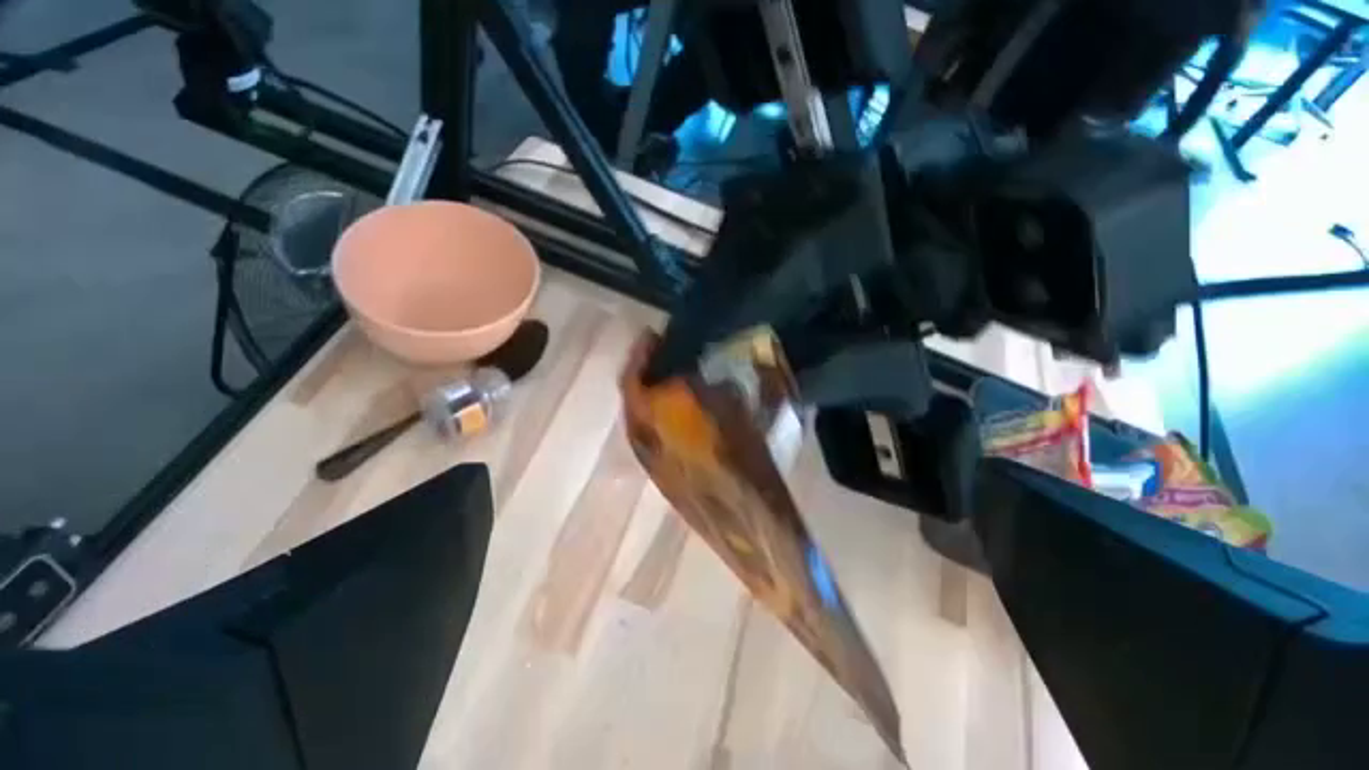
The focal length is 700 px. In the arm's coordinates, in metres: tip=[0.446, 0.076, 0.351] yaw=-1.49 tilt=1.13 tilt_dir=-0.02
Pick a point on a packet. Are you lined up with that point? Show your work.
Packet: at (747, 503)
Where the gripper would land if it went straight down: below the picture
Offset right in the picture ~ 0.012 m
Offset up in the picture ~ 0.025 m
Picture right, in the arm's axes = (cos(yaw), sin(yaw)) = (cos(-1.49), sin(-1.49)) = (0.081, -0.997)
Picture up, in the arm's axes = (-sin(yaw), cos(yaw)) = (0.997, 0.081)
Move = offset right * picture right + offset up * picture up = 0.012 * (0.081, -0.997) + 0.025 * (0.997, 0.081) = (0.026, -0.010) m
Target = tip + move = (0.446, 0.076) + (0.026, -0.010) = (0.472, 0.066) m
Length of the move = sqrt(0.026**2 + (-0.010)**2) = 0.028 m
Lined up (within 0.02 m)? 0.028 >= 0.02, so no
